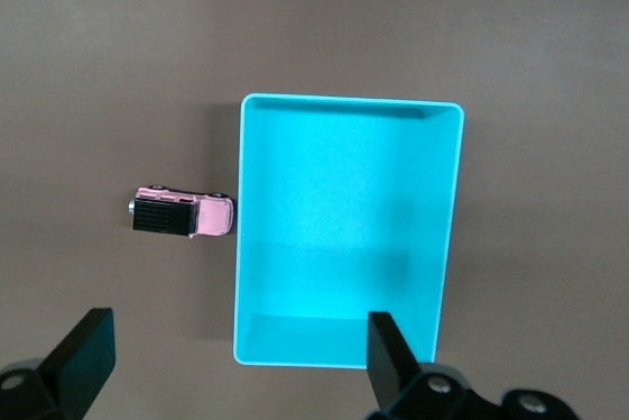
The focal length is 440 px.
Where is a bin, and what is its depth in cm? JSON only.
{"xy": [349, 100], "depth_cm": 43.8}
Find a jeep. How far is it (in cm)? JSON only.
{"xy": [183, 213], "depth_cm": 53.2}
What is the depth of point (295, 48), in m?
0.54
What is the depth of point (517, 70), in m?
0.55
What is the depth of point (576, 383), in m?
0.62
